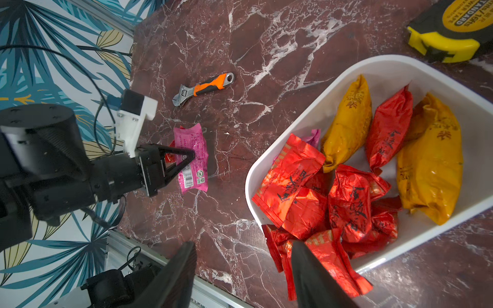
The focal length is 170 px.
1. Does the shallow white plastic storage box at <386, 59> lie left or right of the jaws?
Right for the shallow white plastic storage box at <386, 59>.
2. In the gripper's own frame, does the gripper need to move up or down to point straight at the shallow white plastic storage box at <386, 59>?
In the tool frame, pointing straight at the shallow white plastic storage box at <386, 59> requires the gripper to move up.
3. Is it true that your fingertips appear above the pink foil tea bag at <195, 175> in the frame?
No.
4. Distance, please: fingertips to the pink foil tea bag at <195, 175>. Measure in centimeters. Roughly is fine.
28 centimeters from the fingertips.
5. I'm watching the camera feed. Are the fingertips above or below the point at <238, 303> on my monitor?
The fingertips appear above the point at <238, 303> in the photo.
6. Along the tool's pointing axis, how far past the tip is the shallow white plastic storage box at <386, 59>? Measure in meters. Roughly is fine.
It's 0.14 meters.
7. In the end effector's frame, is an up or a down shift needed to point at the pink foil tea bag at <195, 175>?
In the gripper's frame, the vertical direction toward the pink foil tea bag at <195, 175> is down.
